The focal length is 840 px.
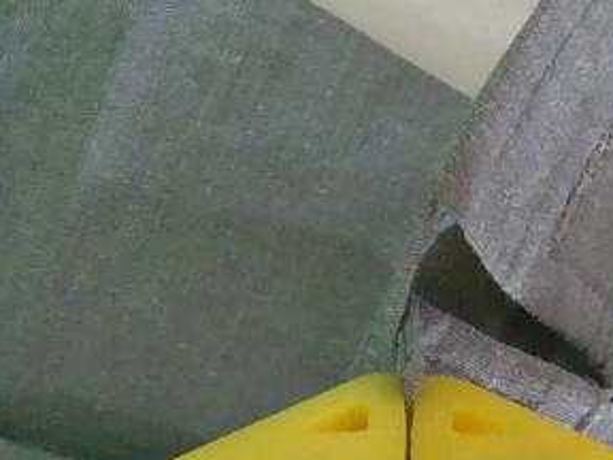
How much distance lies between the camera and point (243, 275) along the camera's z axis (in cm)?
17.2

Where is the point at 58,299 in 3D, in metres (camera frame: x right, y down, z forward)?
(-0.048, 0.013, 0.169)

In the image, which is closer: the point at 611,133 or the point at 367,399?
the point at 367,399

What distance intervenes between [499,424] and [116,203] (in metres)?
0.107

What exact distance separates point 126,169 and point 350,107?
4.6 cm

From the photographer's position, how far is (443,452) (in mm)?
75

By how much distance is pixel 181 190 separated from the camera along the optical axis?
16.9 centimetres

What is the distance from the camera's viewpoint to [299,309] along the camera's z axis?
0.174 m

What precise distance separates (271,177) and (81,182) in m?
0.036

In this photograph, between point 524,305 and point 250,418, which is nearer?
point 524,305

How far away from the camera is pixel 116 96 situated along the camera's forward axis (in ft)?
0.541

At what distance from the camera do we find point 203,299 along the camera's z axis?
6.77 inches

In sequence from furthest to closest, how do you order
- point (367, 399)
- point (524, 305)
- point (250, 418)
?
point (250, 418), point (524, 305), point (367, 399)

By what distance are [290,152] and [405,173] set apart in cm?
2.4

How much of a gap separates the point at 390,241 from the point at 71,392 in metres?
0.070

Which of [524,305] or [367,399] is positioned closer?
[367,399]

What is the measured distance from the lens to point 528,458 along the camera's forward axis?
73 millimetres

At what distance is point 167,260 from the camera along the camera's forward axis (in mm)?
170

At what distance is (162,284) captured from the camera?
171 millimetres

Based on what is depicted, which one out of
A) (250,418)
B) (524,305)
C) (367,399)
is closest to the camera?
(367,399)

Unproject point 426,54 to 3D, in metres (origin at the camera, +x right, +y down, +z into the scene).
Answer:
(0.025, -0.037, 0.170)

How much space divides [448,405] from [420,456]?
1.0 cm

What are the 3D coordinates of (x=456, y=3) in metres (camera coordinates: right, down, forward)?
(0.031, -0.047, 0.169)
